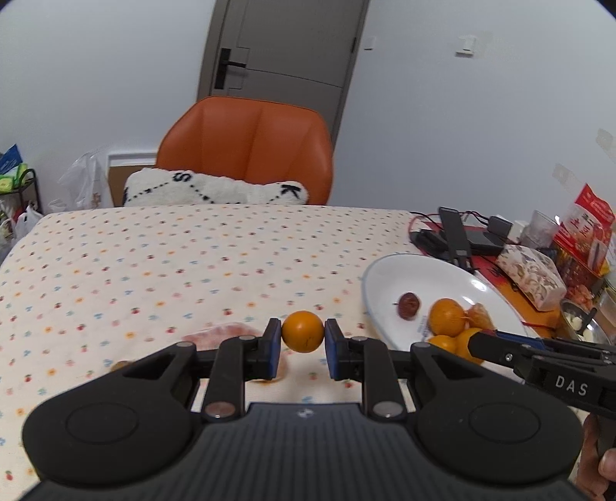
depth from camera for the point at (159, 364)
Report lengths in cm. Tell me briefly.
Roughly 8.4 cm from the viewpoint.
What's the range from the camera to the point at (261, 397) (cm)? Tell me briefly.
19.1 cm.
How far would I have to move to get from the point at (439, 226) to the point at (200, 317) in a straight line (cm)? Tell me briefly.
About 53.7 cm.
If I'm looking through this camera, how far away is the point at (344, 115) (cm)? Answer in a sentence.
The depth is 165.3 cm.
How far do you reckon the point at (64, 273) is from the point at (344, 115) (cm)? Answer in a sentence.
They're about 177.0 cm apart.
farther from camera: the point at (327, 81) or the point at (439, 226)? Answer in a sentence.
The point at (327, 81), it's more distant.
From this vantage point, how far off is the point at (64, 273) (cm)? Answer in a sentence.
It's roughly 23.7 cm from the lens.
